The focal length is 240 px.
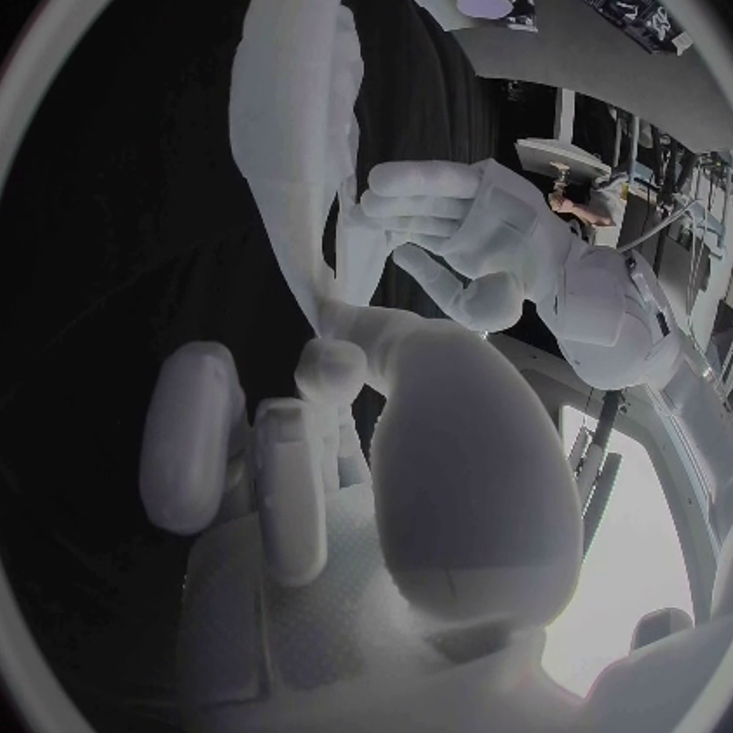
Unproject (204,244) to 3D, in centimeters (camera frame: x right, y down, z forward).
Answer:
(-31.6, -19.1, 37.4)

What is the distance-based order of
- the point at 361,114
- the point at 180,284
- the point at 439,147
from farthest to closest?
the point at 439,147 → the point at 361,114 → the point at 180,284

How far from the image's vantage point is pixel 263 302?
0.517 m

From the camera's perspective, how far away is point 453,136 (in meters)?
0.975

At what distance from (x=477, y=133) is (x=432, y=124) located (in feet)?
2.525

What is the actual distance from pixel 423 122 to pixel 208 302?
955 mm

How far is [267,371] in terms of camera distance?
0.572 metres

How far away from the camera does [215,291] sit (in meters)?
0.417

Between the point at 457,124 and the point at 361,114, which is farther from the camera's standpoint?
the point at 457,124

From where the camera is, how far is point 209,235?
0.377m

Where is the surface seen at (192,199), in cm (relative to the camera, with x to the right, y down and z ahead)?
(-32.3, -24.8, 32.6)

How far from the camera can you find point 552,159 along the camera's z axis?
930mm

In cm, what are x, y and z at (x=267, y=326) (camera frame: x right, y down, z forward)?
(-24.1, -7.9, 54.1)

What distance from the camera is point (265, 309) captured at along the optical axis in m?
0.524

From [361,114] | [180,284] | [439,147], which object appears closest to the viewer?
[180,284]

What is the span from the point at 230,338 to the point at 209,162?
29.5 cm

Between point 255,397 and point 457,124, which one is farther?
point 457,124

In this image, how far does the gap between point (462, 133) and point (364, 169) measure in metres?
0.929

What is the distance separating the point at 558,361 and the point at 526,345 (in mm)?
436

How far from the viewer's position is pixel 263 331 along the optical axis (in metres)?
0.536

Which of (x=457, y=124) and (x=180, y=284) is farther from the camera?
(x=457, y=124)

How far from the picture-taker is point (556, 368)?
2205mm

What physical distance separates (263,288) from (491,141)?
2.160 m
